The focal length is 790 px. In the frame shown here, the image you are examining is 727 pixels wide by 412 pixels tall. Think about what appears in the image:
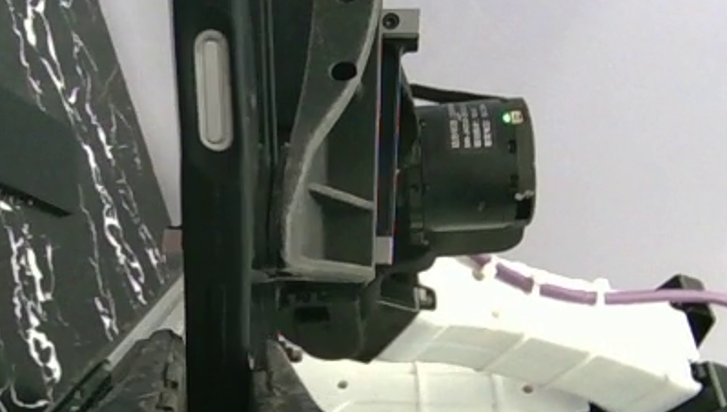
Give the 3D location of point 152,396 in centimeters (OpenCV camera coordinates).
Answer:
(-2.9, 2.6, 10.4)

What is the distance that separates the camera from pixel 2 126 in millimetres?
505

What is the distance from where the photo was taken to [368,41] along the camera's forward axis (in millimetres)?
251

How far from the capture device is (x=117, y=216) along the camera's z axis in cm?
65.3

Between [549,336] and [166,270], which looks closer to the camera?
[549,336]

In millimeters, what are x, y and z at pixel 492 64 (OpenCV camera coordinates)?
(109, -123, 730)

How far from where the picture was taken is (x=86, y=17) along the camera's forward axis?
67.6 cm

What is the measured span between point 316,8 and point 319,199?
0.224ft

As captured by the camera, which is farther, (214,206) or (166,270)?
(166,270)

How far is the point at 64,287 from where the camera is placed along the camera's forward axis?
0.549 m

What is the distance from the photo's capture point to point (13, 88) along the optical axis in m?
0.537

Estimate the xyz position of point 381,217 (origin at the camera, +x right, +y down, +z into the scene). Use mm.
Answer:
(5, 4, 272)

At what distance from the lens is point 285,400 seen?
0.106 metres

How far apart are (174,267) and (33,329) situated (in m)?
0.253

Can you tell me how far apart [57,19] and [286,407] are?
1.974ft

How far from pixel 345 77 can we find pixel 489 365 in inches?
9.87

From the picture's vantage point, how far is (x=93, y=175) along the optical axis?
628mm

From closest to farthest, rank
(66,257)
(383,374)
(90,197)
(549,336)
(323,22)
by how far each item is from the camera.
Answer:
(323,22) → (549,336) → (383,374) → (66,257) → (90,197)

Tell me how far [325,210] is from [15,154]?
36.1 centimetres

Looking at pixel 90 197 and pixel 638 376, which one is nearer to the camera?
pixel 638 376

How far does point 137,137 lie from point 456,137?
46.2cm

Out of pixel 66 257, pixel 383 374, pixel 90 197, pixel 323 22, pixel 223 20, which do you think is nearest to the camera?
pixel 223 20

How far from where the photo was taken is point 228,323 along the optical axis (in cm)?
12.0
